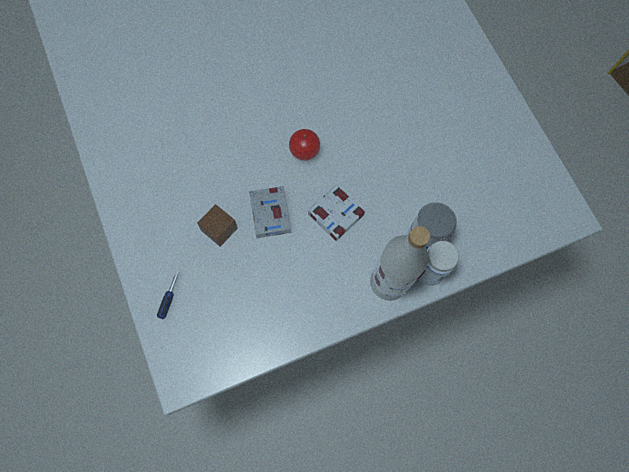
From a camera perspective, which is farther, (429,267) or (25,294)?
(25,294)

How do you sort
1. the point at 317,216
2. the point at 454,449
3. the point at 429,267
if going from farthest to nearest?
1. the point at 454,449
2. the point at 317,216
3. the point at 429,267

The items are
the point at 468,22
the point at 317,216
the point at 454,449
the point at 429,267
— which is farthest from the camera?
the point at 454,449

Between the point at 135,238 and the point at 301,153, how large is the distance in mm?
377

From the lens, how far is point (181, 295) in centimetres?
111.8

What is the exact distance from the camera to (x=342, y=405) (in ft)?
6.105

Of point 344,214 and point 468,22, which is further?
point 468,22

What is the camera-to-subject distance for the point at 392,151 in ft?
4.021

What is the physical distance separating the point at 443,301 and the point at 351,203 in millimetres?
944

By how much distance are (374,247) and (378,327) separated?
0.840m

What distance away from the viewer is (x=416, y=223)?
1.071 m

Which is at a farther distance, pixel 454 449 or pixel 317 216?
pixel 454 449

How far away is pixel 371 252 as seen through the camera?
45.48 inches

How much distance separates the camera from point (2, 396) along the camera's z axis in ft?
6.032

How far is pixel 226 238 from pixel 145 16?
0.581 meters

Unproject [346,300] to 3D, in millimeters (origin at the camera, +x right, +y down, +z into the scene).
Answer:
(64, 127, 1123)

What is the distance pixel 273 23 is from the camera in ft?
4.321

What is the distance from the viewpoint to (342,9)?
1.334 meters

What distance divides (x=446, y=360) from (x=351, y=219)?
96.2cm

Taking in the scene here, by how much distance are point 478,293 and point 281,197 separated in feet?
3.550

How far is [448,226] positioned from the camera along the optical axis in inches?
41.73

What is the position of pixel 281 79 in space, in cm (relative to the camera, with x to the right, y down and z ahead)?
(-7.4, -35.0, 127.2)

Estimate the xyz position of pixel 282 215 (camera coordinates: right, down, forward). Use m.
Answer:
(-0.063, -0.041, 1.145)
